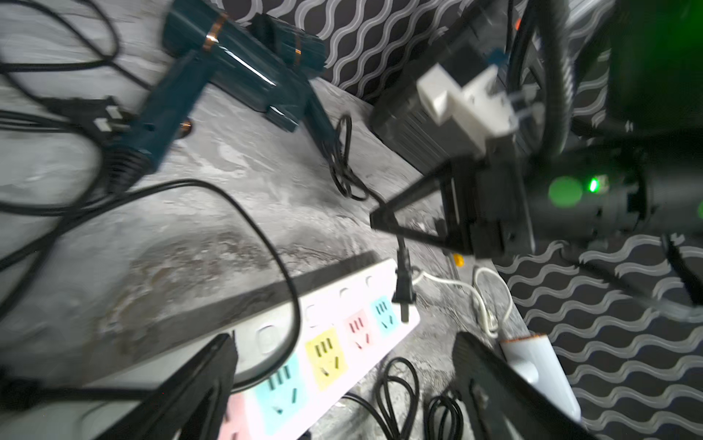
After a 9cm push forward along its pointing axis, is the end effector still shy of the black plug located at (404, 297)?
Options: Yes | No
Yes
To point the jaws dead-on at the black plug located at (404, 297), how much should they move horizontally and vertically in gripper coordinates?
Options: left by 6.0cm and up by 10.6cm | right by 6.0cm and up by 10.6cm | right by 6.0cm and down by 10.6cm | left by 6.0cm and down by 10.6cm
right by 6.0cm and down by 10.6cm
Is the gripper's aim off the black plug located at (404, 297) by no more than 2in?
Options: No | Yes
No
